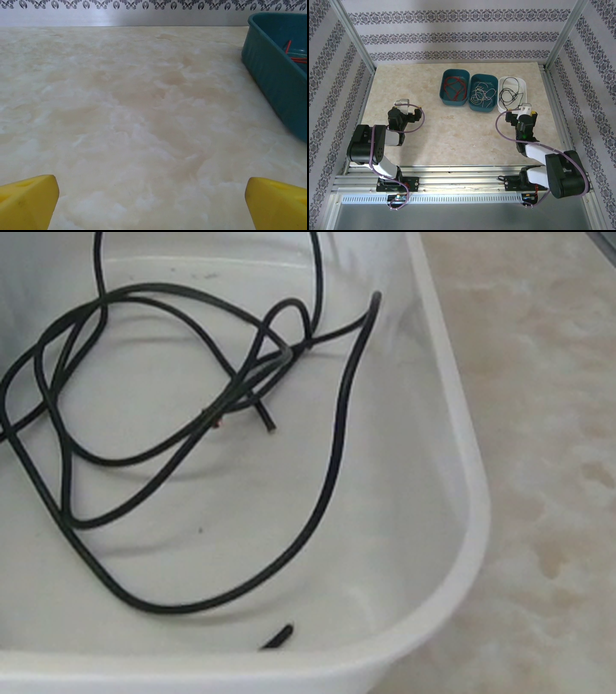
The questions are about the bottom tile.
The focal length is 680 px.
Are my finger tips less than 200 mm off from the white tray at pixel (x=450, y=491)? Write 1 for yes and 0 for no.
1
